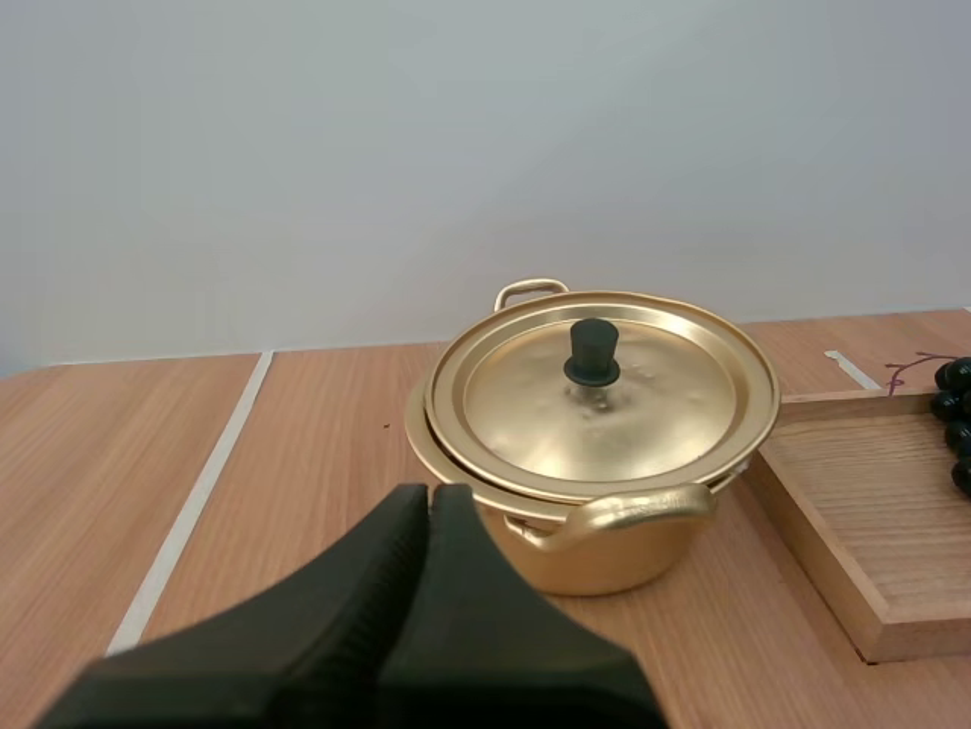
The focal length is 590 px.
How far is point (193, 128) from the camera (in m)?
0.40
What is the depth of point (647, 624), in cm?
25.6
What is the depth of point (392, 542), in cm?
9.4
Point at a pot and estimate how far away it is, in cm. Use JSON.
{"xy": [595, 416], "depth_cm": 26.4}
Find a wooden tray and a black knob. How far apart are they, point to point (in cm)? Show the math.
Wooden tray: at (851, 474), depth ≈ 32.3 cm
Black knob: at (592, 368), depth ≈ 27.9 cm
Offset in the image plane ≈ 16.2 cm
Depth offset = 32.3 - 27.9 = 4.4 cm
Total distance = √(offset in the image plane² + depth offset²) = √(16.2² + 4.4²) = 16.8 cm
